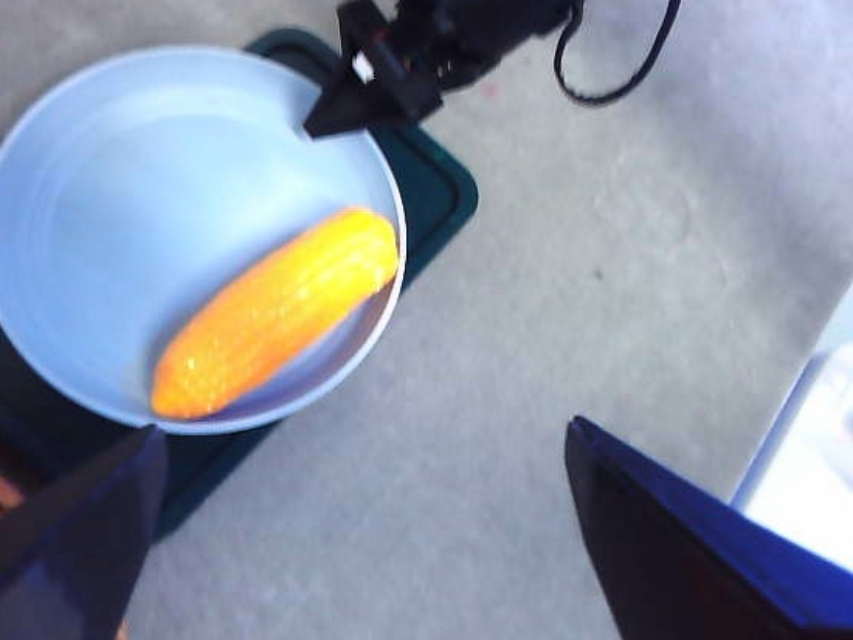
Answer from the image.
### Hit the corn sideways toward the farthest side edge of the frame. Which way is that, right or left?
Right

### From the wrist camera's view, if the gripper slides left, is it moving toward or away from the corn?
Toward

